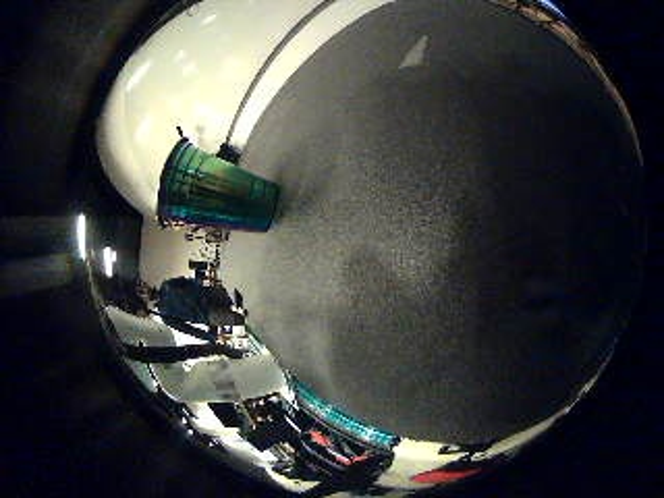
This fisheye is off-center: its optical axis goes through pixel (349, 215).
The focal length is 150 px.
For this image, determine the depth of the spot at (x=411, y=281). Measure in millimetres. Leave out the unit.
64
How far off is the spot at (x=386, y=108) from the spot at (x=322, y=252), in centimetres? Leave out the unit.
10.9
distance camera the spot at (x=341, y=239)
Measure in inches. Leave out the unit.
3.8
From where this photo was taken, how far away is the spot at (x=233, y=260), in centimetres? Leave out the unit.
31.3
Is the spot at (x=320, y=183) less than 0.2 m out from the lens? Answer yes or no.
yes
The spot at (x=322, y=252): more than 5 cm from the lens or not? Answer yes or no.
yes
